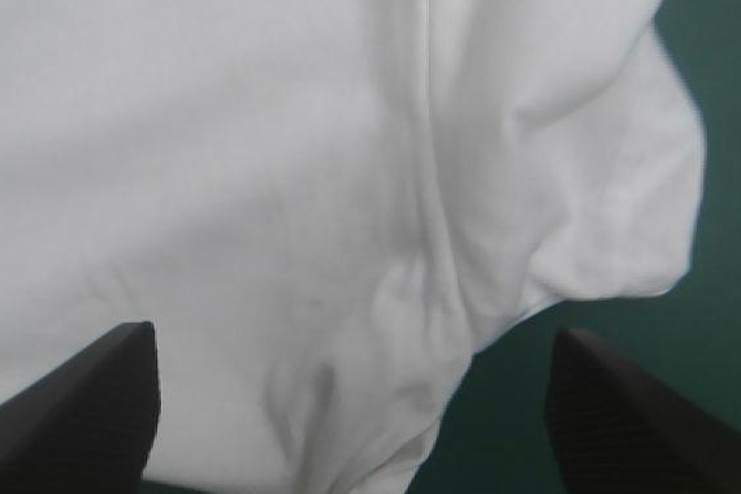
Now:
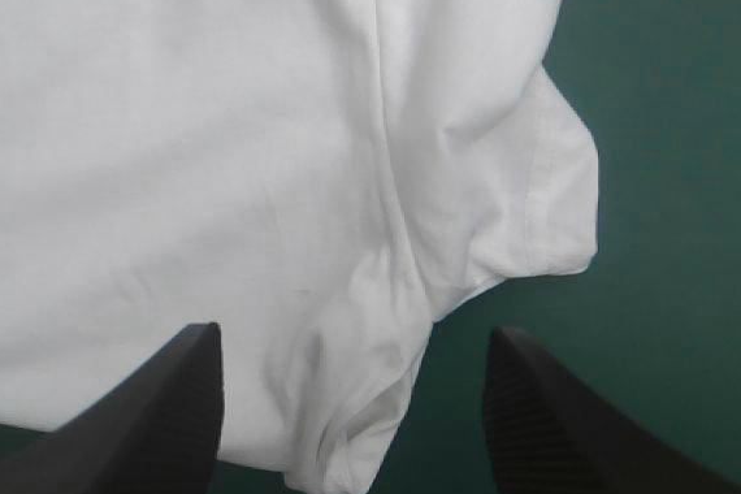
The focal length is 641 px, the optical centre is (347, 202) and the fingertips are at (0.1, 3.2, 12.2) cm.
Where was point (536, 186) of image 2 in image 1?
[619, 183]
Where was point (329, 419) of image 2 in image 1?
[341, 470]
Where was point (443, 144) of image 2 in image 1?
[510, 131]
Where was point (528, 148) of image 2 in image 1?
[614, 134]
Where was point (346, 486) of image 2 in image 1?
out of view
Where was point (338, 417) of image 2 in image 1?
[352, 469]
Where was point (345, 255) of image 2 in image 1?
[367, 260]
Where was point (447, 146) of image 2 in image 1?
[515, 133]
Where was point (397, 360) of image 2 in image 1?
[427, 402]
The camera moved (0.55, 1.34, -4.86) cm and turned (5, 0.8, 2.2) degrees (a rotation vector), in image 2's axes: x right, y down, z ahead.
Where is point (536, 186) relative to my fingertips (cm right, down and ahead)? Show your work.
Match in image 1: (619, 183)
Lens distortion: small
Without the rotation = (619, 183) rotated by (-5, -0.8, -2.2) degrees = (609, 229)
Parallax in x = 609 − 536 = 73 px
Pixels from centre = 609 − 347 = 262 px
Depth = (focal length × move right − pixels from centre × move ahead) / parallax = (641 × 0.55 − 262 × (-4.86)) / 73 = (352.55 − (-1273.32)) / 73 = 1625.87 / 73 = 22.3 cm
Right of the camera = (x − centre x) × depth / focal length = (536 − 347) × 22.3 / 641 = 6.6 cm
Down from the camera = (y − centre y) × depth / focal length = (186 − 202) × 22.3 / 641 = -0.6 cm
Offset = (right, down, depth) − fingertips = (6.6, -0.6, 22.3) − (0.1, 3.2, 12.2) = (6.5, -3.8, 10.1) cm
Between the fingers? no
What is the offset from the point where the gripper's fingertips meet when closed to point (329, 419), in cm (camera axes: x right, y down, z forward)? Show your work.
Match in image 1: (341, 470)
Lens distortion: small
Without the rotation = (341, 470) rotated by (-5, -0.8, -2.2) degrees = (343, 539)
Parallax in y = 539 − 419 = 120 px
Pixels from centre = 539 − 202 = 337 px
Depth = (focal length × move down − pixels from centre × move ahead) / parallax = (641 × 1.34 − 337 × (-4.86)) / 120 = (858.94 − (-1637.82)) / 120 = 2496.76 / 120 = 20.8 cm
Right of the camera = (x − centre x) × depth / focal length = (329 − 347) × 20.8 / 641 = -0.6 cm
Down from the camera = (y − centre y) × depth / focal length = (419 − 202) × 20.8 / 641 = 7.0 cm
Offset = (right, down, depth) − fingertips = (-0.6, 7.0, 20.8) − (0.1, 3.2, 12.2) = (-0.7, 3.8, 8.6) cm
Between the fingers? no
